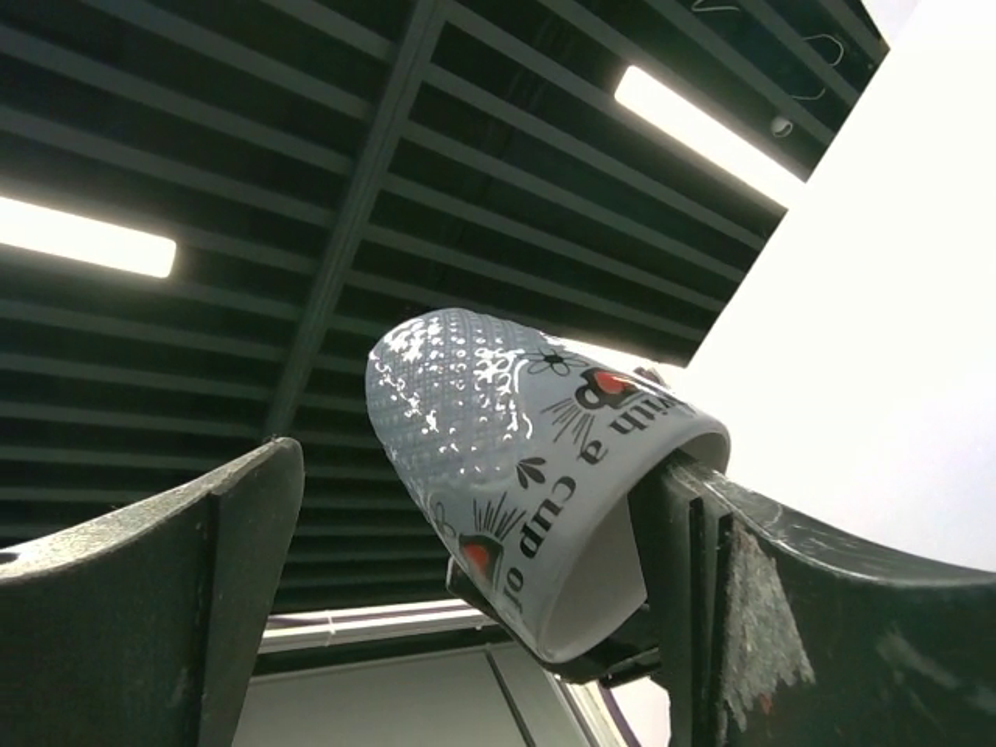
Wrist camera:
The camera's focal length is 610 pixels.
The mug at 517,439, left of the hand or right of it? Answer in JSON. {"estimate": "right"}
